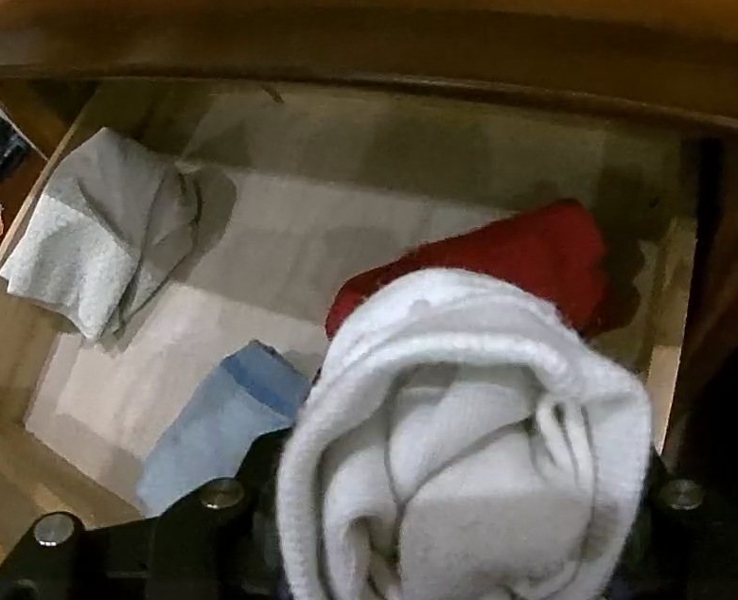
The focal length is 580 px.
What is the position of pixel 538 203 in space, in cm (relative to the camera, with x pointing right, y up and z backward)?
(9.0, 5.0, -29.7)

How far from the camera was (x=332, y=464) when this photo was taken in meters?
0.08

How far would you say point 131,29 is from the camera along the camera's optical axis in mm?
185

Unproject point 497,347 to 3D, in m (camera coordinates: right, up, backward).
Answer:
(0.017, -0.006, -0.075)

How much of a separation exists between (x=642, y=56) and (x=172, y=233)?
0.28 meters

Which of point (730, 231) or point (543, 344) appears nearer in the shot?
point (543, 344)

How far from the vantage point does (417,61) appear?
0.15 meters

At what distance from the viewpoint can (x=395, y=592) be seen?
0.08 meters

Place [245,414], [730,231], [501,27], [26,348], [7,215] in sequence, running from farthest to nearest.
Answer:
[7,215]
[26,348]
[245,414]
[730,231]
[501,27]

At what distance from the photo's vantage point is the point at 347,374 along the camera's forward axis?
0.08 metres

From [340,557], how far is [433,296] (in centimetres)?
4.1

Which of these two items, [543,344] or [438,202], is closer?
[543,344]

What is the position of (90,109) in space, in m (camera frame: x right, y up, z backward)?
(-0.189, 0.119, -0.342)

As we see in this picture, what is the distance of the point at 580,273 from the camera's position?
235 mm

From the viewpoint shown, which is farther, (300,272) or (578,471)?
(300,272)

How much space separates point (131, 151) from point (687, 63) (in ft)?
0.98

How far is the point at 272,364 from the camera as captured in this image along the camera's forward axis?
24.7 centimetres

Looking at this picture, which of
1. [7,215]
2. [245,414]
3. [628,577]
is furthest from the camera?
[7,215]

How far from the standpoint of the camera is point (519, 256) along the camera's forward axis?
236 mm

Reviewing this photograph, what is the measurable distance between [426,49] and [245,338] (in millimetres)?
209

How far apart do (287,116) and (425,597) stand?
34.8cm

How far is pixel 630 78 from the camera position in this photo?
12.9 cm

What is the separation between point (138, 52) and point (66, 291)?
17.1 cm
